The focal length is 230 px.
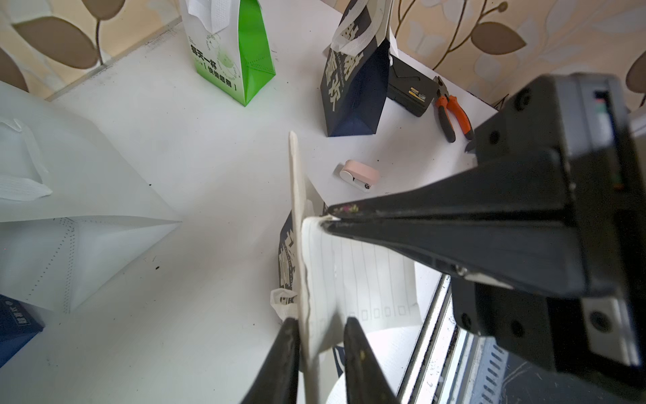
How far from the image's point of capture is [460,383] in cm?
31.7

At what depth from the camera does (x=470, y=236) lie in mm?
84

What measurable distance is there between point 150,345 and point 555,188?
1.319 ft

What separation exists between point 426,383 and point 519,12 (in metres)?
0.67

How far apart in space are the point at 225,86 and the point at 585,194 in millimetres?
477

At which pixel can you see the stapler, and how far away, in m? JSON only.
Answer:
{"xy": [359, 174], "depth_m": 0.381}

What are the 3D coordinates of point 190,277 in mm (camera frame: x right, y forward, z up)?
(-186, 319, -100)

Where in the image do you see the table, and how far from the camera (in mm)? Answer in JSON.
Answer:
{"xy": [210, 157], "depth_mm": 387}

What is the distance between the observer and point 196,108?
1.371 ft

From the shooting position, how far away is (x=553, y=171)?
76 millimetres

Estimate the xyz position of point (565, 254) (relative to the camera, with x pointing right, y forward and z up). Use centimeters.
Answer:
(7.7, 7.1, -1.5)

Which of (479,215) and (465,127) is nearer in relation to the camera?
(479,215)

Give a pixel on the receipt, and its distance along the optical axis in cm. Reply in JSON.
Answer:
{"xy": [364, 279], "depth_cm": 13.3}

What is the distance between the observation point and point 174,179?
1.195 feet

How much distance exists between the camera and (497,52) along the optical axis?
0.52 metres

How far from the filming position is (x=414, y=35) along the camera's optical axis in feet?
1.94

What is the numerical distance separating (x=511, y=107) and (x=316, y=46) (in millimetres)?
525

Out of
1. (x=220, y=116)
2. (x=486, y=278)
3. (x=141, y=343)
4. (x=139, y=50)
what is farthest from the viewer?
(x=139, y=50)

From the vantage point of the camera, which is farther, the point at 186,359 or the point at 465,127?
the point at 465,127

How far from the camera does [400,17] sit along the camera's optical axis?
0.58 m
